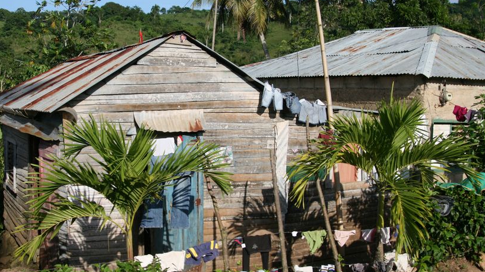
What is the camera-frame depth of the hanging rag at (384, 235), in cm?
666.0
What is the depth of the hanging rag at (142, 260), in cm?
621.9
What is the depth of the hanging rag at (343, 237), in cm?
701.2
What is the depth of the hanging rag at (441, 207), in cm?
661.3
